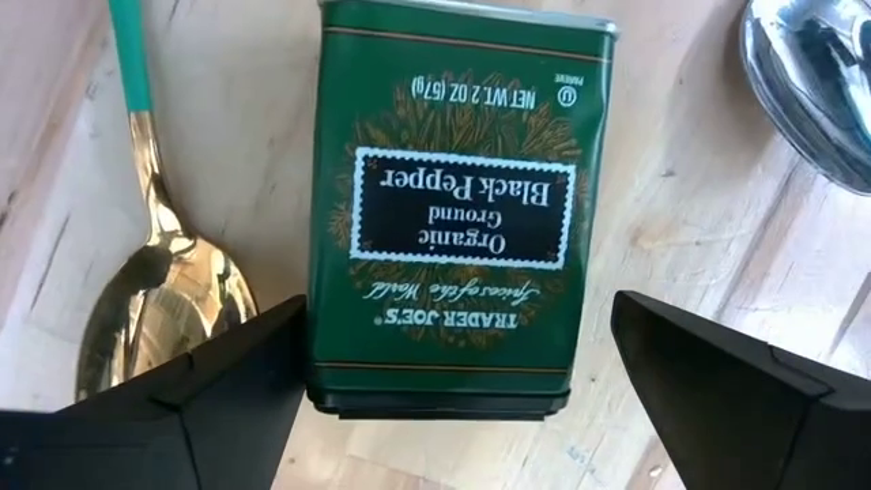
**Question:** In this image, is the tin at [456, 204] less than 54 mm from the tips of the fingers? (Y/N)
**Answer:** Y

